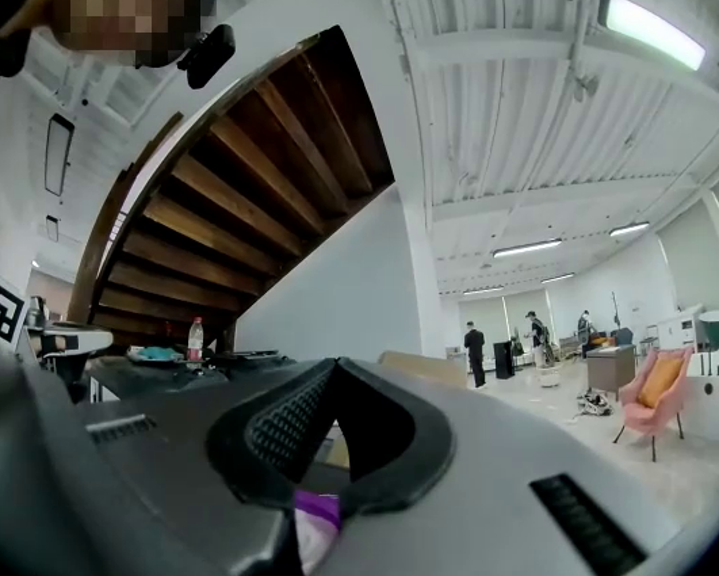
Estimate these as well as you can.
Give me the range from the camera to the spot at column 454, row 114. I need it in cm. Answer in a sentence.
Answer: Looking through the camera, the spot at column 454, row 114 is about 106.9 cm away.
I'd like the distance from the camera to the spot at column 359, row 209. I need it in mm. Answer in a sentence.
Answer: The spot at column 359, row 209 sits 1634 mm from the camera.
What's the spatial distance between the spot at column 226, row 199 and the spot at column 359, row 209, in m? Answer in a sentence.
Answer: The spot at column 226, row 199 and the spot at column 359, row 209 sit about 1.041 m from each other.
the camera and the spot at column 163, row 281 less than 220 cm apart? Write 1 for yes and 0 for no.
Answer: 1
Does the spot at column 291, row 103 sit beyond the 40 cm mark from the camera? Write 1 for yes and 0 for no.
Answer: 1
